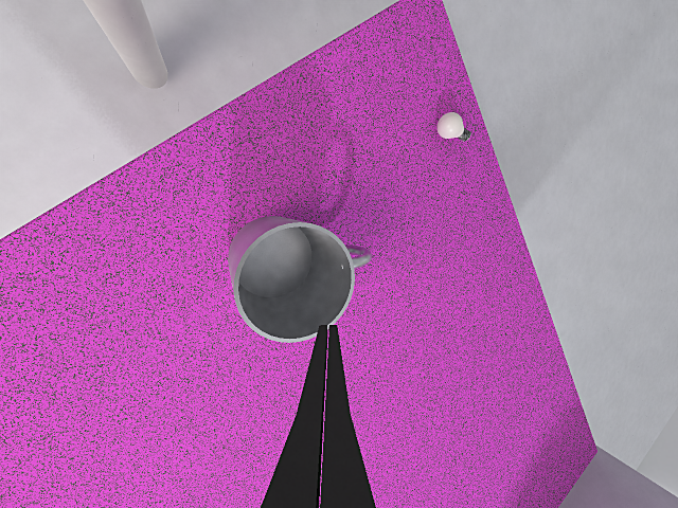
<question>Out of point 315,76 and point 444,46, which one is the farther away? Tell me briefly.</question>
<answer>Farther: point 444,46</answer>
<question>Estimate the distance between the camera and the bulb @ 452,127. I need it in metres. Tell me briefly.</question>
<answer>Somewhere near 0.326 meters.</answer>
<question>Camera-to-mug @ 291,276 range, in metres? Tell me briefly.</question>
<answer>The depth is 0.301 meters.</answer>
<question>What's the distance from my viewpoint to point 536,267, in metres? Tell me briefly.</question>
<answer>I'd say 1.651 meters.</answer>
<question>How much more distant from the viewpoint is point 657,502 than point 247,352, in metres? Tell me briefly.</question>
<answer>By about 0.314 meters.</answer>
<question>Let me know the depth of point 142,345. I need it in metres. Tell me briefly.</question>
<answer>Around 0.258 meters.</answer>
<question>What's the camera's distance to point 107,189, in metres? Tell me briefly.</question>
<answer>0.228 meters from the camera.</answer>
